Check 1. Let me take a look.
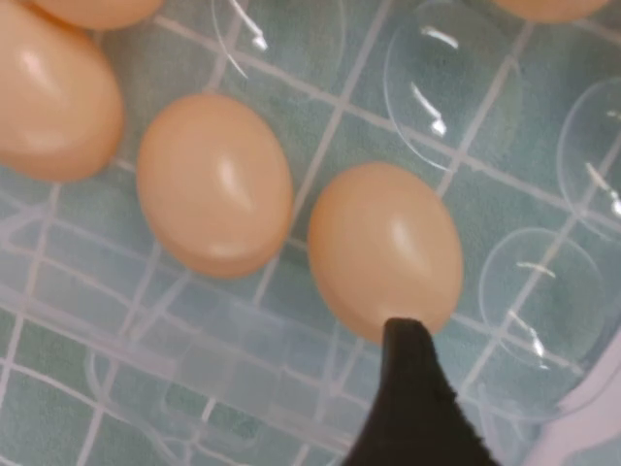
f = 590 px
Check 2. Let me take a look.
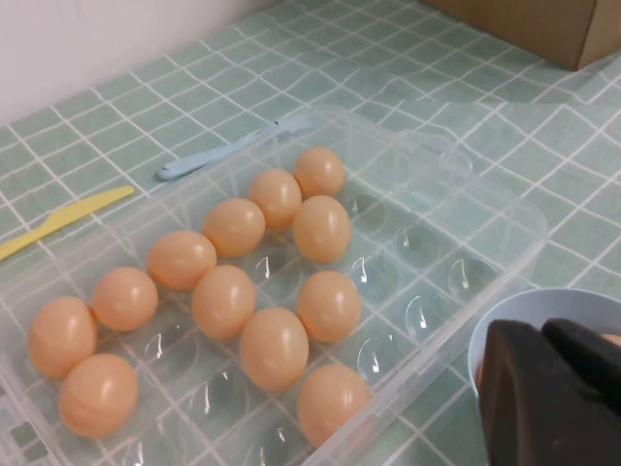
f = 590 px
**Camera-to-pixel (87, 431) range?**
About 13.1 inches.

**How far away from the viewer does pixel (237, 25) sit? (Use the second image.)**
About 30.5 inches.

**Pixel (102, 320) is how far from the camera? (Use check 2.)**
About 15.6 inches.

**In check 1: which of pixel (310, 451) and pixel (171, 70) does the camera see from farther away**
Pixel (310, 451) is farther.

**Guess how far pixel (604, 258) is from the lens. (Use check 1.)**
Estimated at 7.1 inches.

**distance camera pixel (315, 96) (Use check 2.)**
About 24.6 inches.

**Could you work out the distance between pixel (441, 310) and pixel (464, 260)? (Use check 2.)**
About 2.0 inches.

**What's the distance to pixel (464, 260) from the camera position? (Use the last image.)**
17.1 inches, roughly.

